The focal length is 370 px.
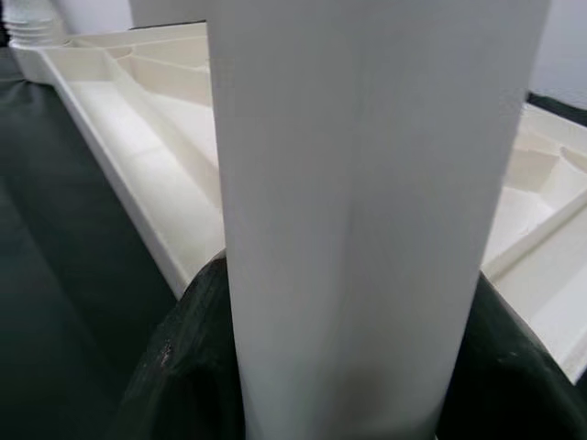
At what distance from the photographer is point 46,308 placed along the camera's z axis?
174 millimetres

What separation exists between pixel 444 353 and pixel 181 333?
0.136 ft

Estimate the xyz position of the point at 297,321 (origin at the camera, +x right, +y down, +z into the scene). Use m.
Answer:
(0.001, 0.015, 0.053)

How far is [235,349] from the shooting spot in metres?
0.061

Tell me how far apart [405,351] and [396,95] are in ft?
0.117

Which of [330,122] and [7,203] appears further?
[7,203]

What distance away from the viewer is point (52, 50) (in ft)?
1.128

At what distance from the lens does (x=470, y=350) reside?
58mm

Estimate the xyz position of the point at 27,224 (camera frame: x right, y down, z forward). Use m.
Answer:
(-0.155, 0.006, 0.214)

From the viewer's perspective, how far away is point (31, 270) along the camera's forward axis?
0.190 metres

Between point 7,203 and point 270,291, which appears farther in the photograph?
point 7,203

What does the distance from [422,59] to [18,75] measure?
0.442 metres

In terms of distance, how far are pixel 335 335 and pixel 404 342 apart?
0.034 ft

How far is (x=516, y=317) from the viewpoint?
0.204ft

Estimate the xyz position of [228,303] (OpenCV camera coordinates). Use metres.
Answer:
(-0.011, 0.016, 0.065)

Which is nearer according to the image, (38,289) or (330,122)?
(330,122)

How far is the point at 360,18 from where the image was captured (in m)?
0.043

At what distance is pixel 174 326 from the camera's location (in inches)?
2.44

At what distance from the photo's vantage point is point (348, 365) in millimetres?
54
